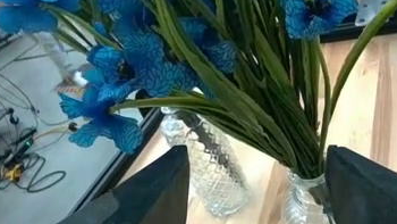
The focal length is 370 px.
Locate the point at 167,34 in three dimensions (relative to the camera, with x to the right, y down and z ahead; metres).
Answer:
(-0.012, -0.029, 0.139)

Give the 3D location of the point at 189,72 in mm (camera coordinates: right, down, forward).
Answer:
(-3, -17, 152)

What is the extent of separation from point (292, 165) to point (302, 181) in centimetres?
1.5

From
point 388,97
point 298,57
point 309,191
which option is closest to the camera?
point 298,57

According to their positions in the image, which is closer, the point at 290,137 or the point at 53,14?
the point at 53,14

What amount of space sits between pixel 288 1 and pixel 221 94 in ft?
0.152

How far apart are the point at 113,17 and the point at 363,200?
112 mm

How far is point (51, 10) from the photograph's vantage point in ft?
0.494

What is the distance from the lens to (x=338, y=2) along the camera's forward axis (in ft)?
0.436

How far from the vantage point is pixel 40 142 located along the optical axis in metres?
2.832

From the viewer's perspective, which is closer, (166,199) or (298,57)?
(166,199)

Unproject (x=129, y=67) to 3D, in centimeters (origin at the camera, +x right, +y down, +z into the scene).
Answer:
(-2.7, -1.8, 15.0)

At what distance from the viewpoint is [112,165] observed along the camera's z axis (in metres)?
0.514

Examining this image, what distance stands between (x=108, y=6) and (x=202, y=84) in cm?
4.9

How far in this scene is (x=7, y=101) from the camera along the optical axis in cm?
365.3

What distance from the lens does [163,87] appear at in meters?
0.151

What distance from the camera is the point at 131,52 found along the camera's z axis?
0.148 meters

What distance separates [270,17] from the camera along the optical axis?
0.151m

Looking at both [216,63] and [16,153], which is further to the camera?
[16,153]

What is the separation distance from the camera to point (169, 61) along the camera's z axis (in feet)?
0.494

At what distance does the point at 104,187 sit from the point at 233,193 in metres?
0.205

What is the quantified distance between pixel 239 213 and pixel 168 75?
0.869 ft

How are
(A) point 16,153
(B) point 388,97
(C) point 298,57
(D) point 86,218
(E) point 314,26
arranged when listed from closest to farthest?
(D) point 86,218, (E) point 314,26, (C) point 298,57, (B) point 388,97, (A) point 16,153
